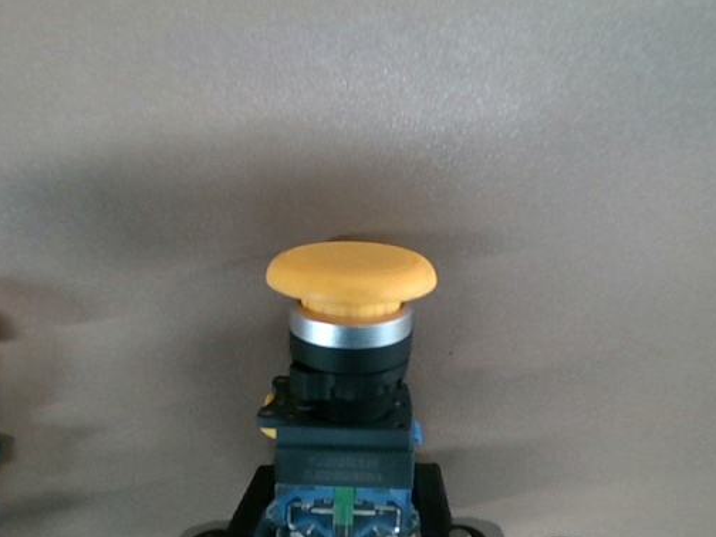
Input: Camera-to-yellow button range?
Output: 0.125 meters.
